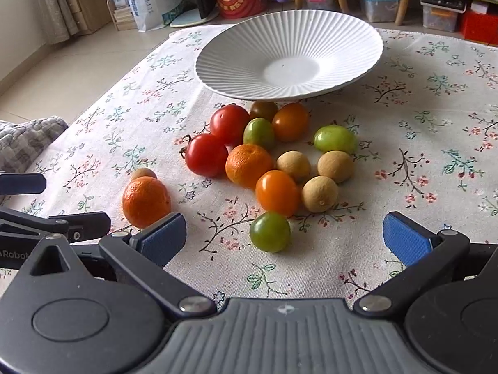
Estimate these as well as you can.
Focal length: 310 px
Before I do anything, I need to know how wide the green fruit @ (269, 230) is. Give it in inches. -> 1.0 in
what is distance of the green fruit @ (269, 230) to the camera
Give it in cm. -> 18.9 cm
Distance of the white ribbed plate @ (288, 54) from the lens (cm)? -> 36.6 cm
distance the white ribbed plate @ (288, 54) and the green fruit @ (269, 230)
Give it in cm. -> 24.2 cm
